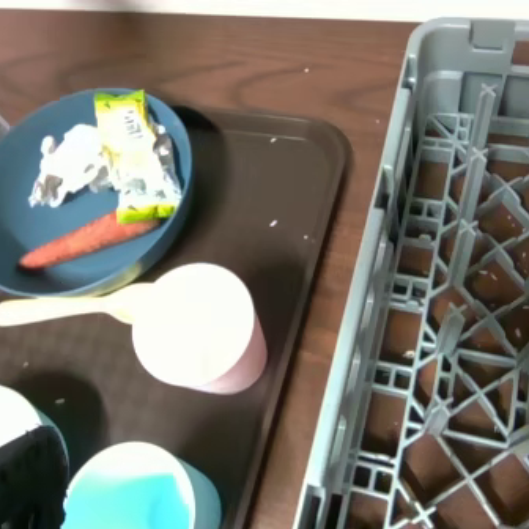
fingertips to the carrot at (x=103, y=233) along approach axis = 32cm
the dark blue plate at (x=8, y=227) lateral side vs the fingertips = left
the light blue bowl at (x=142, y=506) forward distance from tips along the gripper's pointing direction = 17cm
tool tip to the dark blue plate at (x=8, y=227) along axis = 35cm
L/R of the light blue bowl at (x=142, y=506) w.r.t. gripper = left
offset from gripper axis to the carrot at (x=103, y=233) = left by 17cm, then down by 7cm
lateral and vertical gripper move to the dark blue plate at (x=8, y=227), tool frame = left by 26cm, then down by 7cm
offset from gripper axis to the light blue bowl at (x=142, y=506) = left by 11cm, then down by 20cm
